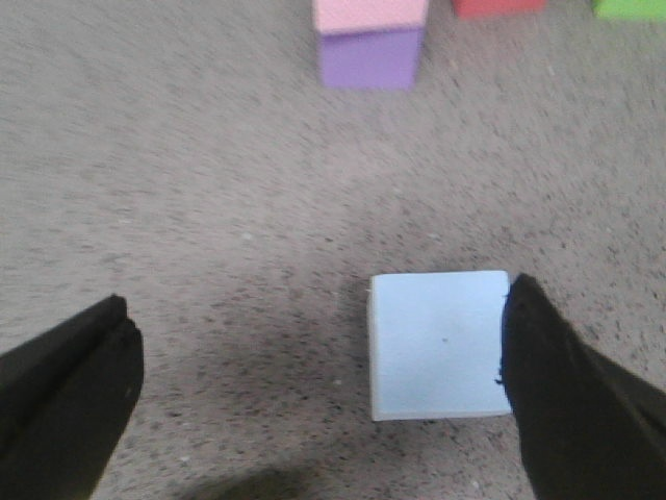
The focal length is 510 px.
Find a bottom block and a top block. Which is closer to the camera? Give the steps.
Bottom block: pixel (373, 59), depth: about 31.8 cm
Top block: pixel (385, 18), depth: about 28.1 cm
Depths: 28.1 < 31.8
Closer to the camera: top block
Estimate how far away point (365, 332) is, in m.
0.278
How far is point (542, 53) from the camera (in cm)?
35.1
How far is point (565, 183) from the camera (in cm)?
31.1
